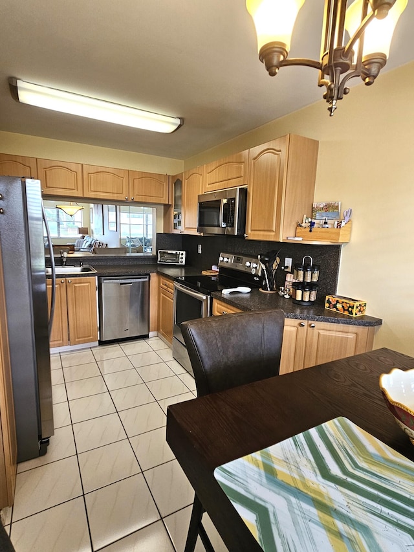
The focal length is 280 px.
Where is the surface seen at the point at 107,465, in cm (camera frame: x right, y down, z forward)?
(-60, 114, 170)

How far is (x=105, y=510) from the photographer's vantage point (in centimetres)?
144

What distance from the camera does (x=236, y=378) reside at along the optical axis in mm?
1241

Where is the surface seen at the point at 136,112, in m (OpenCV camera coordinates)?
(-0.59, -1.37, 2.38)

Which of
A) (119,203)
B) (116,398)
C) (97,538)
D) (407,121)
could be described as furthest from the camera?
(119,203)

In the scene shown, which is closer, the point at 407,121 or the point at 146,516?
the point at 146,516

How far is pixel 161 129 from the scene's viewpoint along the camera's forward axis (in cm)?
263

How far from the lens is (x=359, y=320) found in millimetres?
1853

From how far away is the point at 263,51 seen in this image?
876 mm

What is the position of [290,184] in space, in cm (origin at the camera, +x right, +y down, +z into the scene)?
(64, -70, 216)

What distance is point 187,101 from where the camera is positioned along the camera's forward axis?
224 cm

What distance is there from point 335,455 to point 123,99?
8.55 ft

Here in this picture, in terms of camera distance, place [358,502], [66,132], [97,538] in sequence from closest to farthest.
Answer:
[358,502], [97,538], [66,132]

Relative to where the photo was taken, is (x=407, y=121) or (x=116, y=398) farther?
(x=116, y=398)

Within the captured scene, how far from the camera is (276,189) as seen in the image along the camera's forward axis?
86.6 inches

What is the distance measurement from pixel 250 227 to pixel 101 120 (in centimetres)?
156

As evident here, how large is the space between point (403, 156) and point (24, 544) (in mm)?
2834

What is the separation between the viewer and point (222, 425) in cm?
81

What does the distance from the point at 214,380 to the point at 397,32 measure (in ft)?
6.32

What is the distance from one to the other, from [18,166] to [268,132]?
2.59m

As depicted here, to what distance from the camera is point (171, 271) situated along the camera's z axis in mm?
3580

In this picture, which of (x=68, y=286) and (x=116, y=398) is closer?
(x=116, y=398)

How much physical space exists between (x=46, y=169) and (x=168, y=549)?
3.43 m
